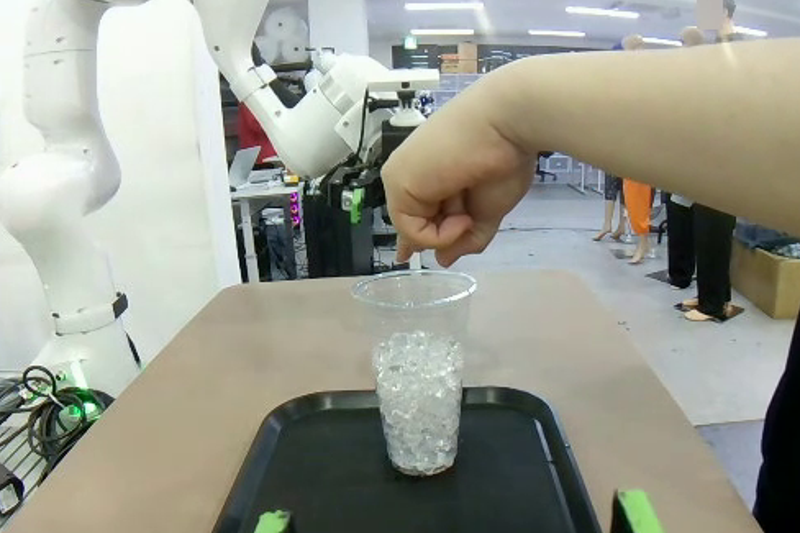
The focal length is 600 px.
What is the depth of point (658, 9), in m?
4.850
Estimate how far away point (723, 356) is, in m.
2.603
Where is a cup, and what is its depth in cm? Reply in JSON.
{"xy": [417, 309], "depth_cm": 39.7}
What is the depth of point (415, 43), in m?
4.921
